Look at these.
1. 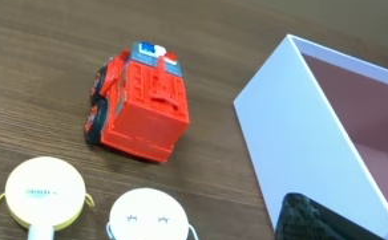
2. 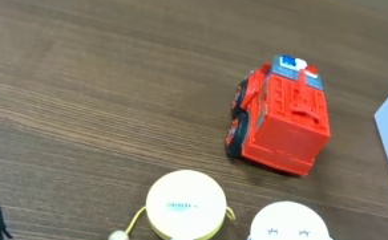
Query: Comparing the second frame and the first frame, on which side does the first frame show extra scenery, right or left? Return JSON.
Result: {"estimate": "right"}
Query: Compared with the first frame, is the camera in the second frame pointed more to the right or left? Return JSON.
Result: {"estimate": "left"}
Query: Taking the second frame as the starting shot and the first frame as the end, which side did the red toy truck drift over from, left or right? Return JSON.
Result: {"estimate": "right"}
